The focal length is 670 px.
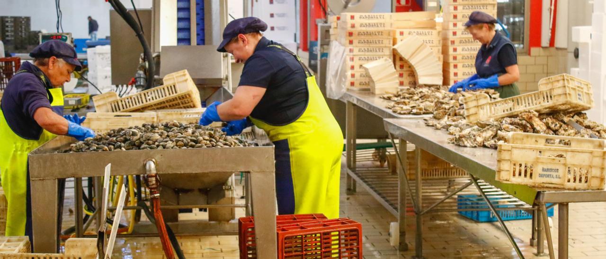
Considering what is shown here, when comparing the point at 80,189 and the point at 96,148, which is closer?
the point at 96,148

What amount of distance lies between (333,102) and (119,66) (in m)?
2.29

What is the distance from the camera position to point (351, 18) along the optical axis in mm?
6414

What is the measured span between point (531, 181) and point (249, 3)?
41.3 ft

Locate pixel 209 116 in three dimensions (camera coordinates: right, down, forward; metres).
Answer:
(-0.51, -0.07, 3.71)

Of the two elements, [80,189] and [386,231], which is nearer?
[80,189]

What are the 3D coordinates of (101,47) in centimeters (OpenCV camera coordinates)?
(-372, -150, 1241)

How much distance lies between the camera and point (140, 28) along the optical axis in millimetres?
5465

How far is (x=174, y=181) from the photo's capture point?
439 centimetres

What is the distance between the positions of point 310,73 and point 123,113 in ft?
3.82

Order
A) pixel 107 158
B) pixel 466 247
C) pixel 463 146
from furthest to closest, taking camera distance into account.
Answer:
1. pixel 466 247
2. pixel 463 146
3. pixel 107 158

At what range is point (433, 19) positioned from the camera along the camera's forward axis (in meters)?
6.72

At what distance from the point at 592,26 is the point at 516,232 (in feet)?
8.57

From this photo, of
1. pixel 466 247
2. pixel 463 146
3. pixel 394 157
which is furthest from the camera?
pixel 394 157

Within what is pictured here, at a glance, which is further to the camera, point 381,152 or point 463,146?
point 381,152

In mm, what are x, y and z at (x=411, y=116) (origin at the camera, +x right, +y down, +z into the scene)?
(747, -93, 4641)

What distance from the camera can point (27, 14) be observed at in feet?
59.3

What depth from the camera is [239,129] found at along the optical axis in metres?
3.89

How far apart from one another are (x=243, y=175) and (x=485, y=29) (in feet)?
9.64

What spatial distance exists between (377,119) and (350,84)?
67 centimetres

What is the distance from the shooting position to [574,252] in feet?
15.0

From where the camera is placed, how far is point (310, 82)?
12.2 ft

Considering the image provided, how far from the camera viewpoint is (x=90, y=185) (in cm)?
527
